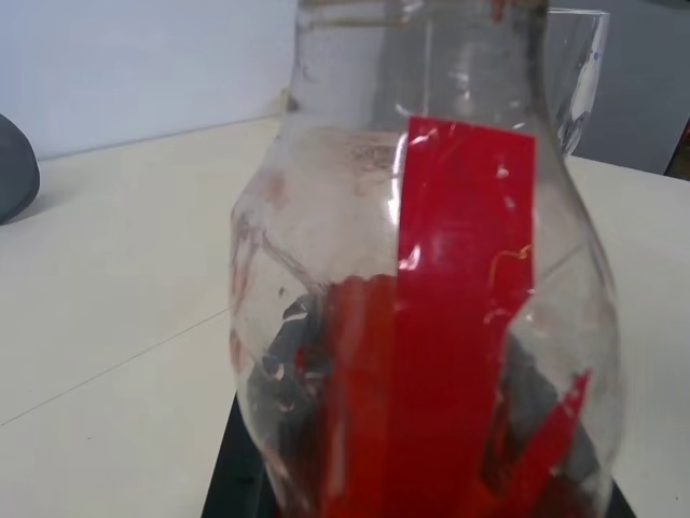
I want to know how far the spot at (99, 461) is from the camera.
18.7 cm.

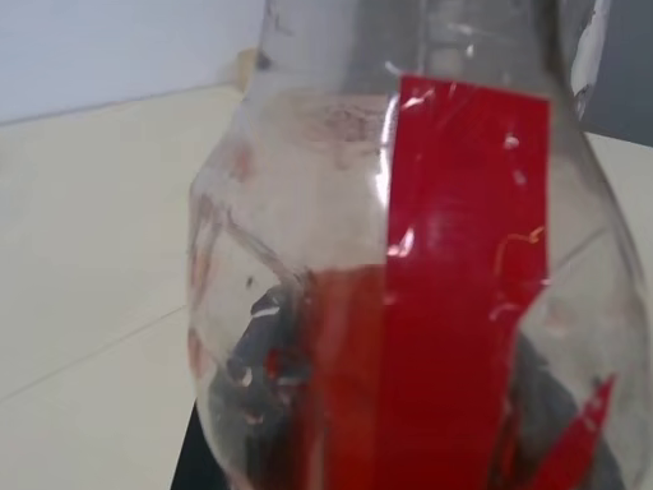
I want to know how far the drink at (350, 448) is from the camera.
5.4 cm.

